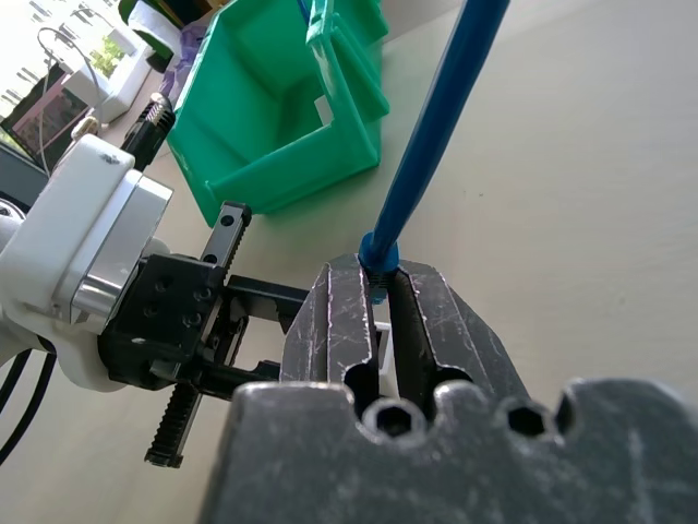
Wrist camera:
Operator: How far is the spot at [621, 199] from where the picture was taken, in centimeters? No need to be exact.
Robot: about 16cm
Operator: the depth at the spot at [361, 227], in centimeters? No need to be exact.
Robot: about 24cm
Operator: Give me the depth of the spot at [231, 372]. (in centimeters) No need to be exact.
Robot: about 16cm
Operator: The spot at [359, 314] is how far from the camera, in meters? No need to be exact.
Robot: about 0.07m
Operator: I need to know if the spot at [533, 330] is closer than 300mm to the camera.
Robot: yes
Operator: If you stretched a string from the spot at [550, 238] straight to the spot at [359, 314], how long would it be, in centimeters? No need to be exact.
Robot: about 13cm
